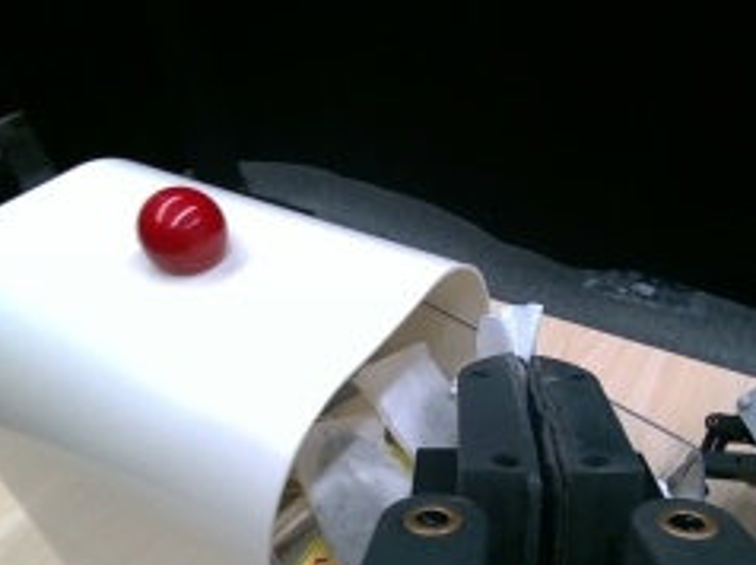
**Would the red knob located at x=182, y=230 make it through a 5 cm-wide passage? True or false?**
True

**The white box located at x=138, y=414 is how far from the camera? Use cm. Round it.**
The white box located at x=138, y=414 appears at a camera distance of 19 cm.

**Of the thin white packet located at x=509, y=331 and the red knob located at x=182, y=230, which lies nearer to the camera?**
Between the thin white packet located at x=509, y=331 and the red knob located at x=182, y=230, the one closer to the camera is the thin white packet.

